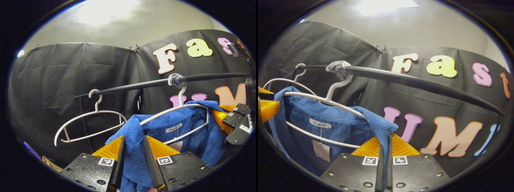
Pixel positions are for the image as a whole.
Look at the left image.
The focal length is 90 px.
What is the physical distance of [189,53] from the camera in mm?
459

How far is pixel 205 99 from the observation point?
15.25 inches

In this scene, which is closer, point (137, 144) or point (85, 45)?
point (137, 144)

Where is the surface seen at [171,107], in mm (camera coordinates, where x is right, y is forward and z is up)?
(355, 619, -104)

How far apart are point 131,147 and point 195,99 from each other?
1.863ft

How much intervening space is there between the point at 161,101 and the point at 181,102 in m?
0.554

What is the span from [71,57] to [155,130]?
0.823 m

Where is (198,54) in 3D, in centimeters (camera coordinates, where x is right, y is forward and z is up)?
(52.7, 40.2, 37.1)

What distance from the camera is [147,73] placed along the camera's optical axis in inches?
31.72

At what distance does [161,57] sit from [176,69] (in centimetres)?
19.0

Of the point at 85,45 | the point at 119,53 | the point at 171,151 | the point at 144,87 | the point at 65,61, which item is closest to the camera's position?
the point at 171,151

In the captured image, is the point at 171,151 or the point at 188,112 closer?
the point at 171,151

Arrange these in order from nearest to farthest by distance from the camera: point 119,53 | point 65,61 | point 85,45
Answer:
point 65,61, point 85,45, point 119,53

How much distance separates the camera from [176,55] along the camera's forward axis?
54.7 cm

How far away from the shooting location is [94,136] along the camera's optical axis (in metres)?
0.567

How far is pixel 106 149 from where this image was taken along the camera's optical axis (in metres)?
0.083

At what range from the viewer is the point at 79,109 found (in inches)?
22.08

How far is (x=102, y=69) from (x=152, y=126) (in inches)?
27.12

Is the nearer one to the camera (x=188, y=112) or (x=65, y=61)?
(x=188, y=112)

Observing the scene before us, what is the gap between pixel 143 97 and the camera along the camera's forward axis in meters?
0.839

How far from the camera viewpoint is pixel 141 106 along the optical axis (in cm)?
87.1

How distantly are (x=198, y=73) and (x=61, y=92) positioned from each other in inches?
40.32

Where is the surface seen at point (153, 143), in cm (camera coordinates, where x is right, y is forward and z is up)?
(3.4, 9.6, -7.5)
